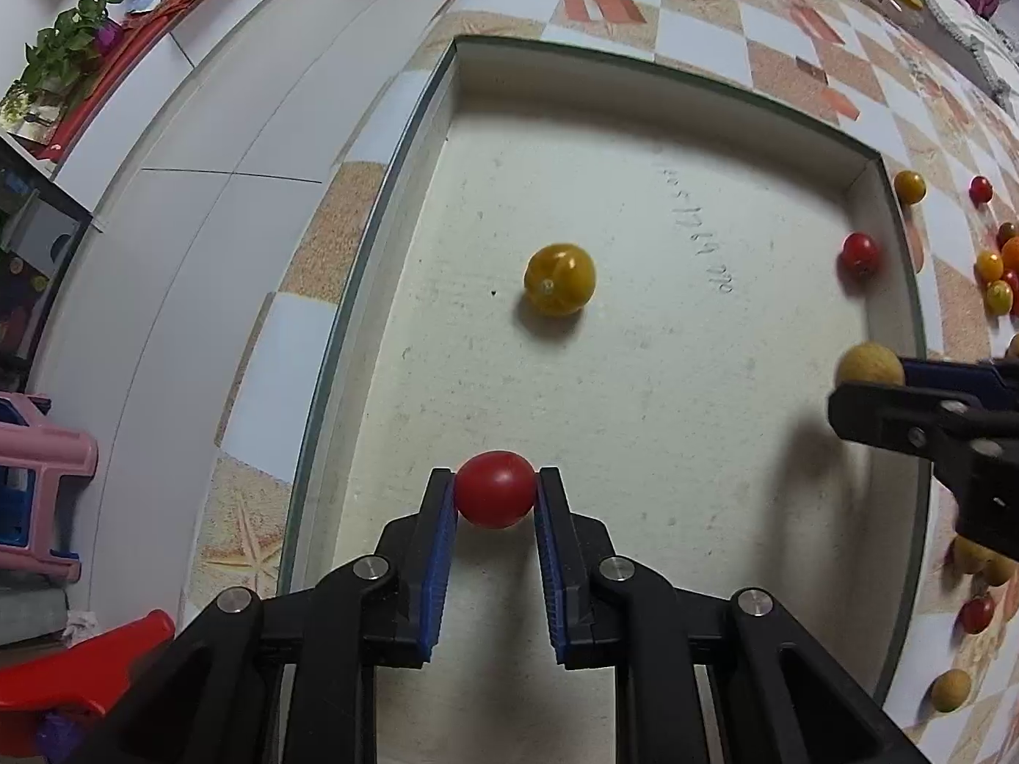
Centring the tan round fruit at (874, 362) horizontally in the photo means moving it to the left.
Which way the yellow cherry tomato at (559, 273) moves to reach the tan round fruit at (874, 362), left or right in the image: right.
